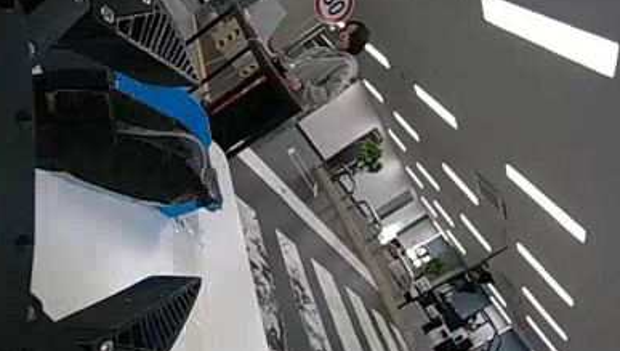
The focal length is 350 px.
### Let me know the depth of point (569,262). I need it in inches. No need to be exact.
177in

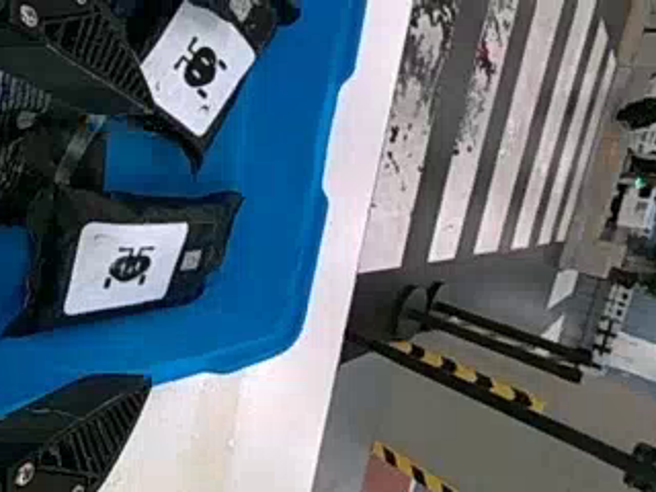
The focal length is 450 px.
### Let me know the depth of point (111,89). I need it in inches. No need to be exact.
5in

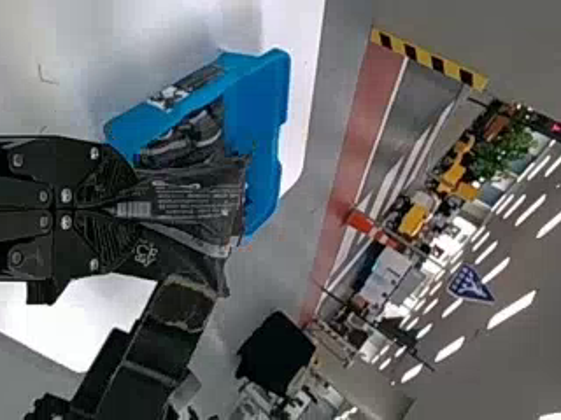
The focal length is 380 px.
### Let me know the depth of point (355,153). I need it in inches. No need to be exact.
150in

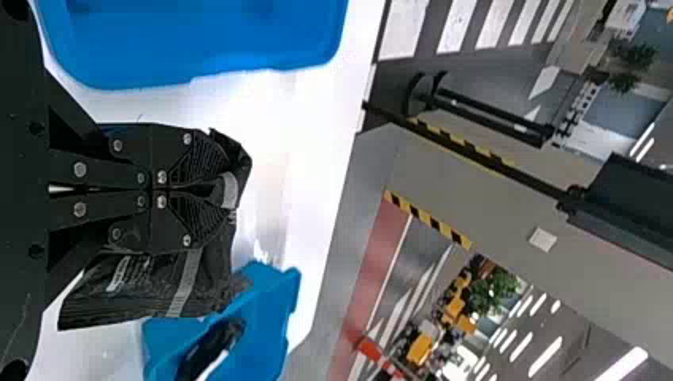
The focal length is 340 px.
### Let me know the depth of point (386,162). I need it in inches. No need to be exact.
103in

